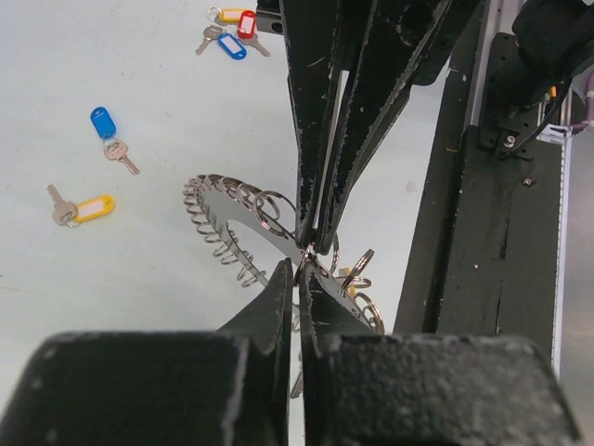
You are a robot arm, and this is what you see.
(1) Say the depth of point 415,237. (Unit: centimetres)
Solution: It's 41.3 centimetres away.
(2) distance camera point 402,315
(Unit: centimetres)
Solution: I'd say 38.0 centimetres.
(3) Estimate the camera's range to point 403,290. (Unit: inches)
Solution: Point 403,290 sits about 15.3 inches away.
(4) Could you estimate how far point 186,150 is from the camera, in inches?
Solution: Looks like 16.9 inches.
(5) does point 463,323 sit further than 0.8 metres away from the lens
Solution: No.
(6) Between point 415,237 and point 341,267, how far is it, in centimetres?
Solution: Somewhere around 9.5 centimetres.
